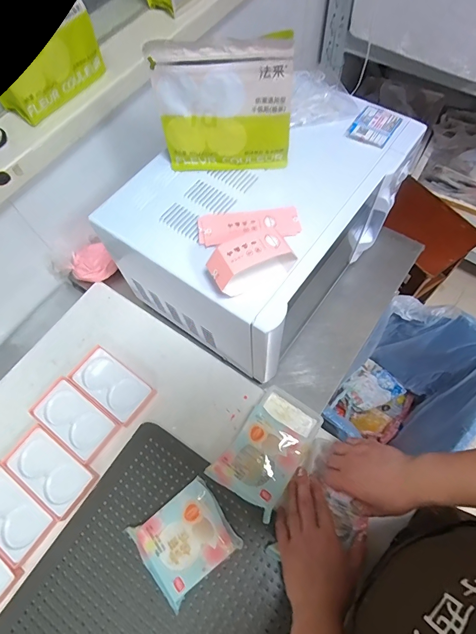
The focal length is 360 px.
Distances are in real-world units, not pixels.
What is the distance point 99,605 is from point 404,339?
1.06 meters

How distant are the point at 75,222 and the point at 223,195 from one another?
0.37m

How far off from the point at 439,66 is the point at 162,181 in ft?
3.13

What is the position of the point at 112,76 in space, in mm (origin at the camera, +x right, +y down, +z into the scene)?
(-226, -433, 650)

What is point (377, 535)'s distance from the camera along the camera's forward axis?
1.796 feet

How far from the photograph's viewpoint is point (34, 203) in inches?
25.54

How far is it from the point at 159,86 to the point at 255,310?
12.31 inches

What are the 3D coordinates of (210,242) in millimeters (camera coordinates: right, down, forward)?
(-38, -102, 491)

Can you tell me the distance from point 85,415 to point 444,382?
108.6 centimetres

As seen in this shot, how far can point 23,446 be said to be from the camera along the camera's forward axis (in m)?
0.62

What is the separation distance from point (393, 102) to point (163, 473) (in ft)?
5.05

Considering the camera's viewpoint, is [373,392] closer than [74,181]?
No

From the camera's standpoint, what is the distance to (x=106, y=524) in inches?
22.60

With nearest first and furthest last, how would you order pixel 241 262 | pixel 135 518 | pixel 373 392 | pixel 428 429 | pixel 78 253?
pixel 241 262
pixel 135 518
pixel 78 253
pixel 428 429
pixel 373 392

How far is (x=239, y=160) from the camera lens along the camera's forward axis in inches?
21.55

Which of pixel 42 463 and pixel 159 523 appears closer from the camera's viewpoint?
pixel 159 523

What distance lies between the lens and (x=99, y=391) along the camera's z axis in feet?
2.13

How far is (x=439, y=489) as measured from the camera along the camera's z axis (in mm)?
410

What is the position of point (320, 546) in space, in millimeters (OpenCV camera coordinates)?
(111, 306, 481)

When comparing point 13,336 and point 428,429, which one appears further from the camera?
point 428,429

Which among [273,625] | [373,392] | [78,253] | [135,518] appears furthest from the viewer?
[373,392]

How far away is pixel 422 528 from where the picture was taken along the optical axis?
49.0 centimetres

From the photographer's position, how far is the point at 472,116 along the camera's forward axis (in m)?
1.42
